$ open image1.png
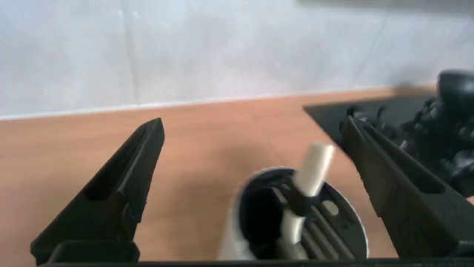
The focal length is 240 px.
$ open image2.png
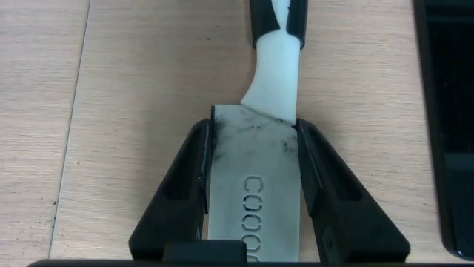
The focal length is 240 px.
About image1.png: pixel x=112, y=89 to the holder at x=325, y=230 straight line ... 0.637 m
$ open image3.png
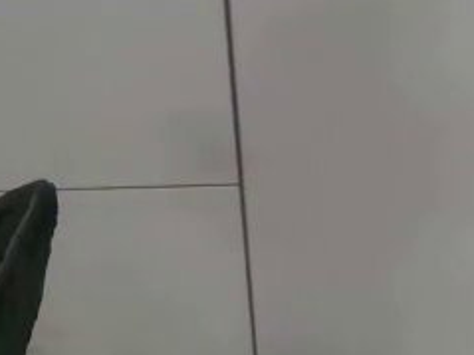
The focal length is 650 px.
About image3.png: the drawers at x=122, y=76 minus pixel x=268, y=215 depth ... -0.050 m
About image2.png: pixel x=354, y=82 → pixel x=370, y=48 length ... 0.023 m
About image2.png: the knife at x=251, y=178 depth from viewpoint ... 0.114 m
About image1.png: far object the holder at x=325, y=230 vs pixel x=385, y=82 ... pixel x=385, y=82
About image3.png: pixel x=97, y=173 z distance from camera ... 0.313 m
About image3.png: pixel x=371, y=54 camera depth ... 0.266 m
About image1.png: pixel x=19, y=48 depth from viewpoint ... 0.515 m
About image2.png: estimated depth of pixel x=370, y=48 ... 0.141 m
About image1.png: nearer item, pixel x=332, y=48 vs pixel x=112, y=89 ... pixel x=112, y=89
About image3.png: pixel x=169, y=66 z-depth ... 0.273 m
